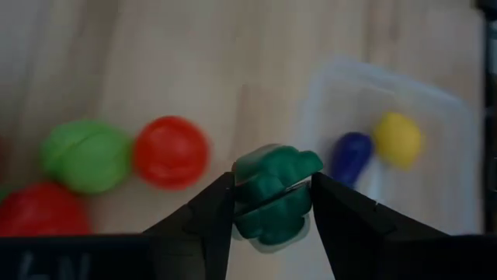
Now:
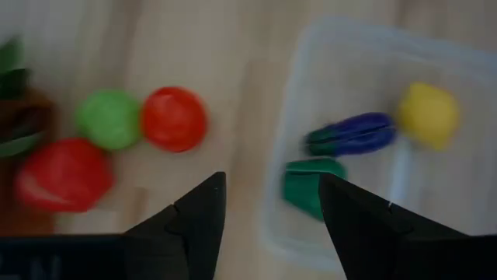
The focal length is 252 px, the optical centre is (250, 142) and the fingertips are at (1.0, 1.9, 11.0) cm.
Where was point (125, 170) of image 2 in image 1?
[108, 216]
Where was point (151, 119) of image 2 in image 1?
[146, 152]
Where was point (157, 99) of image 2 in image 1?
[155, 130]
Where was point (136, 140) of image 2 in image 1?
[122, 179]
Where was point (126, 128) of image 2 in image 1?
[112, 165]
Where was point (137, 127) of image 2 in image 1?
[124, 163]
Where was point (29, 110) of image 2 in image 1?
out of view
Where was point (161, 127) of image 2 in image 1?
[160, 161]
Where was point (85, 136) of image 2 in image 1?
[57, 178]
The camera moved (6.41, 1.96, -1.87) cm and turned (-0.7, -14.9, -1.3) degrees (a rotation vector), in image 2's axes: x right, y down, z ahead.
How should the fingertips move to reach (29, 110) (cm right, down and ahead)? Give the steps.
In image 1: out of view, so can't triangulate
Estimated depth ~ 21.8 cm
Right of the camera ~ -19.4 cm
Down from the camera ~ -2.9 cm
From the fingertips = (right, down, depth) - fingertips = (-19.4, -2.9, 21.8) - (1.0, 1.9, 11.0) = (-20.4, -4.8, 10.8) cm
Would the fingertips close on that exact spot? no
